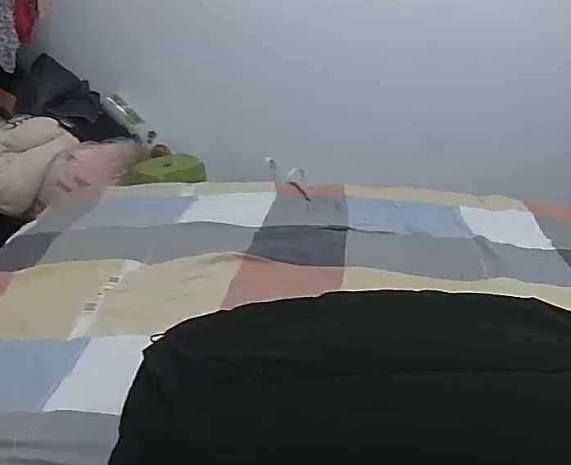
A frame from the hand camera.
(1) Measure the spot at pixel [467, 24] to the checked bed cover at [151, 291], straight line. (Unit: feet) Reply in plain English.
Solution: distance from the spot at pixel [467, 24] to the checked bed cover at [151, 291] is roughly 5.3 feet
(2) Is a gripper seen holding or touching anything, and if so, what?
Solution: No, no gripper is clearly visible.
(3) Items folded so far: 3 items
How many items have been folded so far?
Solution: 3 items
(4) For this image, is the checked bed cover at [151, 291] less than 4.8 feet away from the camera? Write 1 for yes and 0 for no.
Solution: 1
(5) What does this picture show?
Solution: A large black object sits in front of a bed with a multicoloured checked cover, with a pile of clothes and other items in the far left corner against a pale wall.
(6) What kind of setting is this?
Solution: It looks like a bedroom, with a bed next to a plain pale wall.
